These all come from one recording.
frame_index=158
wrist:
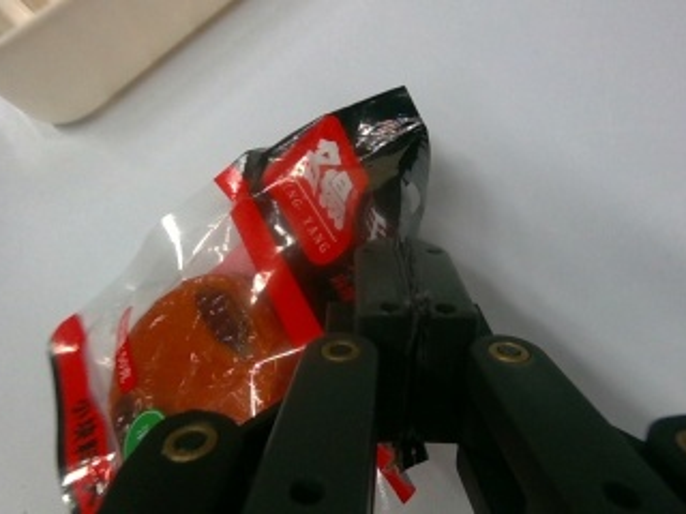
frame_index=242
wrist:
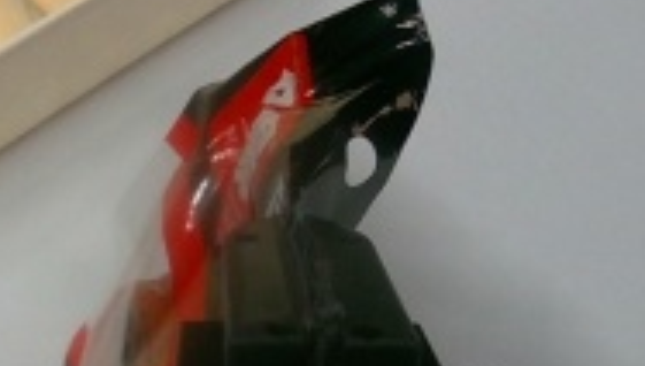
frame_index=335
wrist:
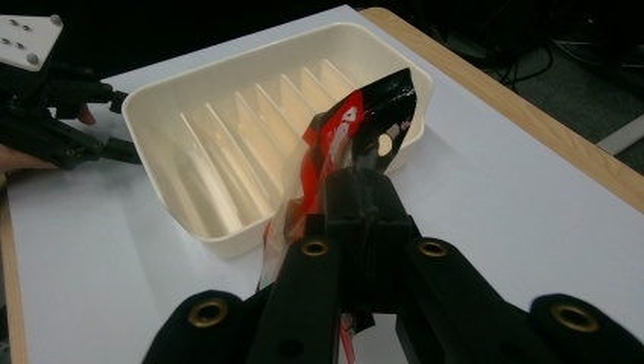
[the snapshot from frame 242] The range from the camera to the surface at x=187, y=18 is 290 millimetres.
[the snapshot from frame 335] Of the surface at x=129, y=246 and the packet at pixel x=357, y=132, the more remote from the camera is the surface at x=129, y=246.
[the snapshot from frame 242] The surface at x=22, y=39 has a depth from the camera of 225 millimetres.
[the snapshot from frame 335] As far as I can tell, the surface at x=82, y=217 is 299 millimetres from the camera.
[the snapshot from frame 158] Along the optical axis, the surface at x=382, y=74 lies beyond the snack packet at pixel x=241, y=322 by 79 millimetres.
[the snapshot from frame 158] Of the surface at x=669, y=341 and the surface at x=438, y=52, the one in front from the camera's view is the surface at x=669, y=341.
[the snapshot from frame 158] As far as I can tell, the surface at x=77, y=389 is 147 millimetres from the camera.
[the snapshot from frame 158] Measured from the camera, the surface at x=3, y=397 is 165 millimetres away.
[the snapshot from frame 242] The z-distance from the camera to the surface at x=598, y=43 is 305 millimetres.
